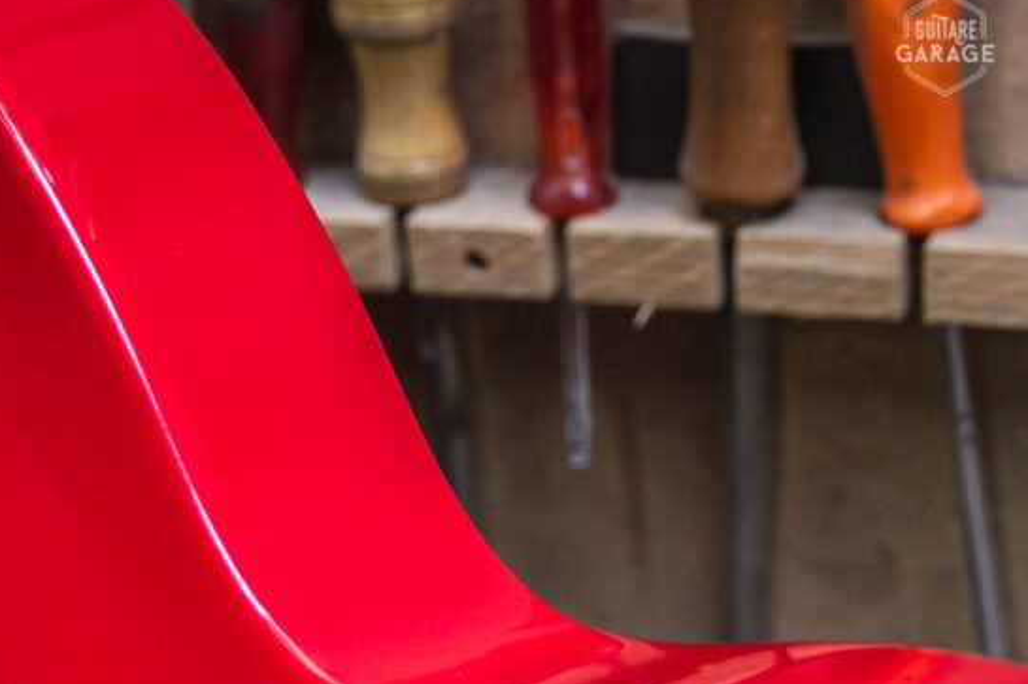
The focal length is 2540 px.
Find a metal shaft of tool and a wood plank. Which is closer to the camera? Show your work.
Metal shaft of tool: at (747, 466), depth ≈ 69.2 cm
Wood plank: at (823, 260), depth ≈ 60.8 cm
Comparison: 60.8 < 69.2
Answer: wood plank
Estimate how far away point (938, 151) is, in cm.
59.6
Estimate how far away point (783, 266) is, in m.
0.612
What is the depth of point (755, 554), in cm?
71.4
